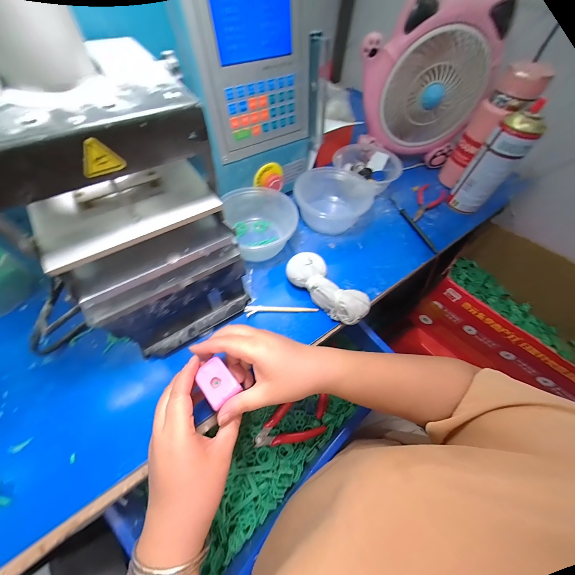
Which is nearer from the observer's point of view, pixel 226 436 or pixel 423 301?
pixel 226 436

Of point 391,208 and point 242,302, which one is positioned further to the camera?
point 391,208

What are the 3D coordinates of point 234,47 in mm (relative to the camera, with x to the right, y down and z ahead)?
(-63, -284, 285)

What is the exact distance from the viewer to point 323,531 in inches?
7.70

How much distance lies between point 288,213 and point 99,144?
286 millimetres

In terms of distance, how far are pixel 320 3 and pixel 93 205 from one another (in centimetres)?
91.9

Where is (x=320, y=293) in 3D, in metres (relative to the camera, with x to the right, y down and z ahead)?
(0.048, 0.008, 0.347)

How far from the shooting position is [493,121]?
0.391 meters

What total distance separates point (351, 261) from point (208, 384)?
0.296 m

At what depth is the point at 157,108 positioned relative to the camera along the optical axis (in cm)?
14.8

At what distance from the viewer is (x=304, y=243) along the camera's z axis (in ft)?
1.430

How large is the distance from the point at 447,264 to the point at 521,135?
0.842 ft

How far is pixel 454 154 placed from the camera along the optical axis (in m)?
0.506

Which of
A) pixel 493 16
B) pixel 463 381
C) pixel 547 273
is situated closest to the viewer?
pixel 463 381

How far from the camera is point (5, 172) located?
0.126 m

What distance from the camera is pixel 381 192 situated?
507mm

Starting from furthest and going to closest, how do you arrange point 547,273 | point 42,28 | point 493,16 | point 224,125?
point 547,273 > point 493,16 > point 224,125 > point 42,28

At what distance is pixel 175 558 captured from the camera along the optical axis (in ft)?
0.580

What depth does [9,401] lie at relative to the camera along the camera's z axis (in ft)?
0.942

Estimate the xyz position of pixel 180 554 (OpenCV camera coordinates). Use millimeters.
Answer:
(-78, 196, 178)

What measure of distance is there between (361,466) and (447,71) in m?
0.620

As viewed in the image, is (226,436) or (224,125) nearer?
(226,436)

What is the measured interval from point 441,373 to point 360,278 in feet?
0.580
